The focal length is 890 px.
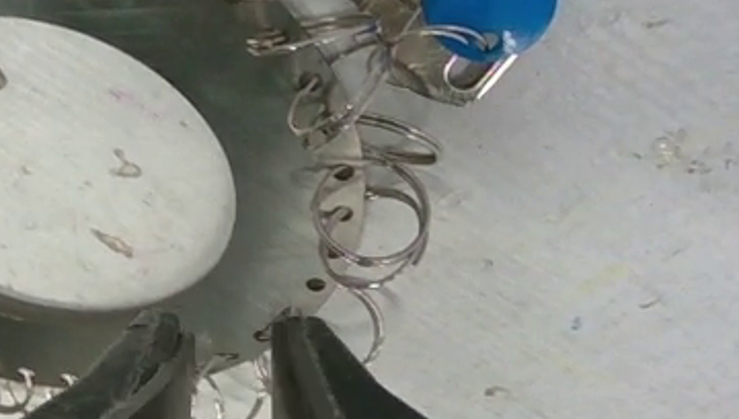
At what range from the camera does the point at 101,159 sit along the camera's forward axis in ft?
0.600

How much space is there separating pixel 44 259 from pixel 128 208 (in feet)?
0.097

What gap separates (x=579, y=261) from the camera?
200 millimetres

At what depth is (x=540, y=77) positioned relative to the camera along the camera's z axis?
168 millimetres

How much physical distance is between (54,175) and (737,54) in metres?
0.135

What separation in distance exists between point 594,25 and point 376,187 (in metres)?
0.053

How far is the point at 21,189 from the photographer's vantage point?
0.622 ft

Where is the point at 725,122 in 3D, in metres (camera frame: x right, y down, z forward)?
(0.065, -0.016, 0.174)

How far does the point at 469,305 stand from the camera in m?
0.210

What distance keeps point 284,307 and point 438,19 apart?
85 mm

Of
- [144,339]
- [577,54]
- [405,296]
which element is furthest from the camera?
[405,296]

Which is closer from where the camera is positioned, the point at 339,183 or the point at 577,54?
the point at 577,54

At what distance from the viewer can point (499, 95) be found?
171 mm

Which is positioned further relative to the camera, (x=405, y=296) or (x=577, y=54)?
(x=405, y=296)

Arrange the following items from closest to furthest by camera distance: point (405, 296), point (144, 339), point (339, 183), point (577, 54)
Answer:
point (144, 339), point (577, 54), point (339, 183), point (405, 296)

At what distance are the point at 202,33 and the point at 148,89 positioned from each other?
0.018 m

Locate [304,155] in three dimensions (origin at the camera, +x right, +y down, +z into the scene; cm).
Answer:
(-1.4, -1.1, 18.1)

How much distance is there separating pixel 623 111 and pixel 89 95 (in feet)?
0.335

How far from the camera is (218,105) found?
0.173 metres

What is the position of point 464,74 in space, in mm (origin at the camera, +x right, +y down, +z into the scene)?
(17, -25, 167)

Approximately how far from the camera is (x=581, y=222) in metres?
0.192

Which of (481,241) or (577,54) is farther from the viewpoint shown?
(481,241)

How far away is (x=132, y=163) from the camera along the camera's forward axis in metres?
0.184
